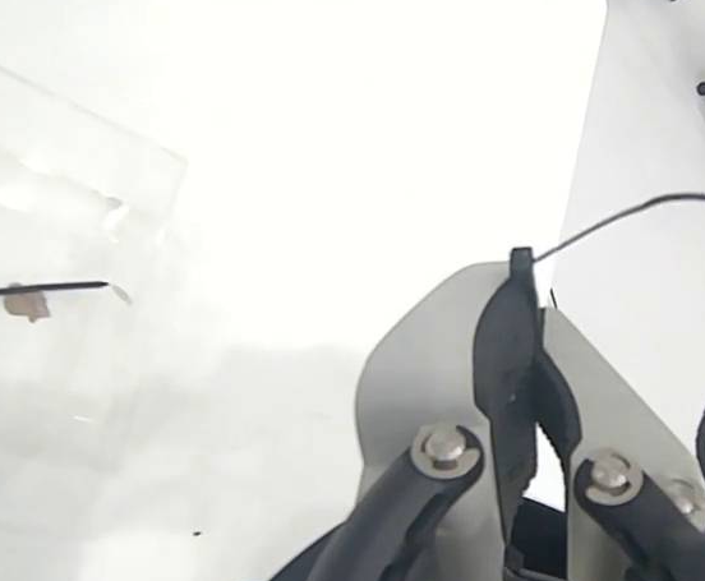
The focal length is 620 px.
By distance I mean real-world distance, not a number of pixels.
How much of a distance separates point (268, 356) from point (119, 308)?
0.06m

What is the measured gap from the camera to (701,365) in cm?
202.0

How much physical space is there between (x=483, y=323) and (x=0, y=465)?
0.17m

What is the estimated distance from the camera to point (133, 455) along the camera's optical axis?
236 mm

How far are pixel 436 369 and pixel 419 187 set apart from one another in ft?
0.88

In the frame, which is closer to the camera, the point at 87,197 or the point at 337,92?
the point at 87,197

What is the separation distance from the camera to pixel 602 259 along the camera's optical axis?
1.82 metres

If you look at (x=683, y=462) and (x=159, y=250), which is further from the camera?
(x=159, y=250)

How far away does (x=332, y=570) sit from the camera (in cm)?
7.8

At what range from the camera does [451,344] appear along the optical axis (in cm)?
10.6

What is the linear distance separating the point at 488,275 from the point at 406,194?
0.783ft

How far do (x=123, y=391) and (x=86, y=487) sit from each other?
3.3cm

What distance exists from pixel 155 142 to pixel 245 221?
1.79 inches

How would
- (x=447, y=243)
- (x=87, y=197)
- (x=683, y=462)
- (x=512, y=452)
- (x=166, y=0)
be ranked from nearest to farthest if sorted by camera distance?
1. (x=683, y=462)
2. (x=512, y=452)
3. (x=87, y=197)
4. (x=166, y=0)
5. (x=447, y=243)

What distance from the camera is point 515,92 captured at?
0.45 meters

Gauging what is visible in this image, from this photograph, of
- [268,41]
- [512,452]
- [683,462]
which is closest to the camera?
[683,462]

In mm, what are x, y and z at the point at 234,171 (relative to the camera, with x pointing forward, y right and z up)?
(290, -49, 52)

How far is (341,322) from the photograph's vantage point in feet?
0.99

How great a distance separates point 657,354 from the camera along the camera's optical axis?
6.114ft

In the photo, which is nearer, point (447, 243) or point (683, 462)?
point (683, 462)

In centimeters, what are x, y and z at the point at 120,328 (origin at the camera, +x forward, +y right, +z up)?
(24.5, -8.0, -1.4)

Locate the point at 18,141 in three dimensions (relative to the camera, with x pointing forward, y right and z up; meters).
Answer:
(0.243, -0.111, 0.051)

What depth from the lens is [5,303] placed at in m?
0.23
